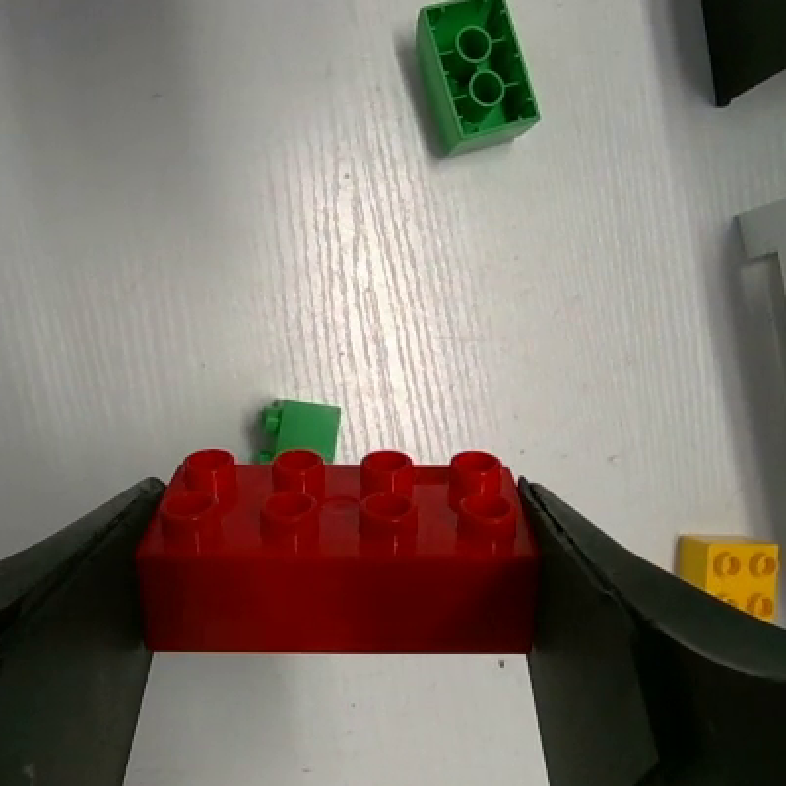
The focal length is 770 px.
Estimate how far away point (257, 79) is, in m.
0.278
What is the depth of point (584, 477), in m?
0.307
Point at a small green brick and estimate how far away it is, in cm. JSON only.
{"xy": [479, 91], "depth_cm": 28.2}
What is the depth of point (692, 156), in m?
0.314
